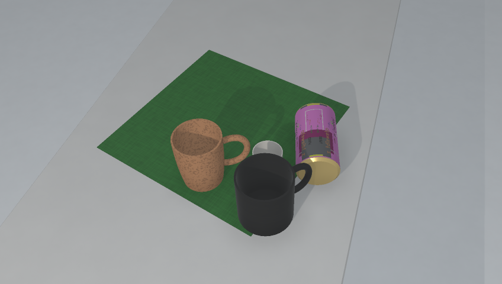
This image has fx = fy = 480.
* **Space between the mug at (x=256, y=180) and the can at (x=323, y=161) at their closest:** 0.4 centimetres
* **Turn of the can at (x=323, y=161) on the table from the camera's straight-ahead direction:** 6 deg
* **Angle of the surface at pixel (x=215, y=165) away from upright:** 2 deg
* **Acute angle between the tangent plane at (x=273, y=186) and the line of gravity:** 1 deg
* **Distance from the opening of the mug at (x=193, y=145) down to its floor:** 8.6 centimetres
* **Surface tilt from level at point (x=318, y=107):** 6 deg
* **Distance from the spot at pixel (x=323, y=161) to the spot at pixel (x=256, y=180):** 10.4 centimetres
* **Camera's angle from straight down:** 42 deg
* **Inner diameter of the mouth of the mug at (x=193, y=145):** 7.0 centimetres
